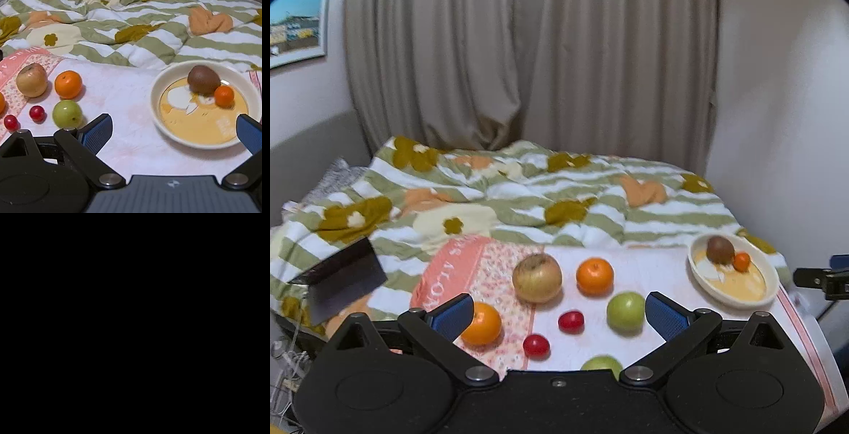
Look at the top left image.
I want to know how far the plate at (255, 96) is from the camera.
=> around 33.9 cm
Let me know the depth of the kiwi at (203, 79).
=> around 37.2 cm
depth of the point at (121, 67)
=> around 48.4 cm
Give the depth of the point at (150, 17) relative to the camera.
=> around 95.0 cm
